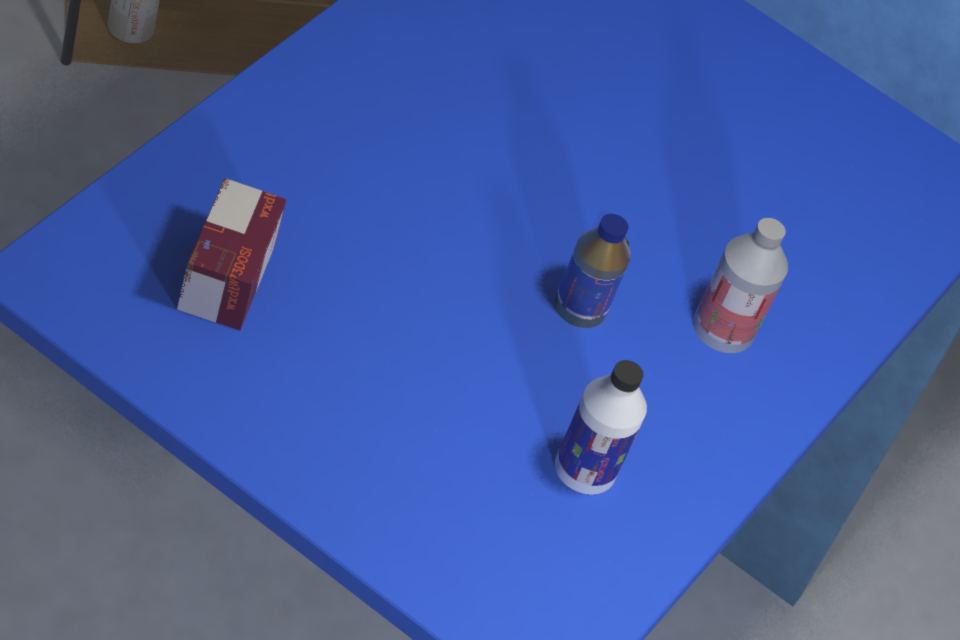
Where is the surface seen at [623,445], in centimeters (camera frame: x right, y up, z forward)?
(14.2, -12.4, 249.6)

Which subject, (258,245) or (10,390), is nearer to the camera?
(258,245)

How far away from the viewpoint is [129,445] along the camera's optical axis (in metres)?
3.576

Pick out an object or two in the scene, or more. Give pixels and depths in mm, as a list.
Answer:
- bottle [742, 288]: 2641 mm

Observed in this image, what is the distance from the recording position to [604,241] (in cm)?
261.3

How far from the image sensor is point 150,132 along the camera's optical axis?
3.966 meters

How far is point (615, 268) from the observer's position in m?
2.625

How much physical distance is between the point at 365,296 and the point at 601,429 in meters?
0.326

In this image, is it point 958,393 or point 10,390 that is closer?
point 10,390

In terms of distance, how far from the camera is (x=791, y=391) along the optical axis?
8.873 feet

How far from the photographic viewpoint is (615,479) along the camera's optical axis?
8.430ft

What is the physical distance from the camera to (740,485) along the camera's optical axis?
2606 mm

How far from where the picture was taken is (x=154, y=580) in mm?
3443

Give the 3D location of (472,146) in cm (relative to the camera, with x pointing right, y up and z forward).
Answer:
(-0.8, 19.5, 282.7)

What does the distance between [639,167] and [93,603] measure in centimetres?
104.2

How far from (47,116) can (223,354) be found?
1.483m

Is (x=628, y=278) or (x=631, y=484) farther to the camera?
(x=628, y=278)

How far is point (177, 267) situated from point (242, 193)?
0.342 ft
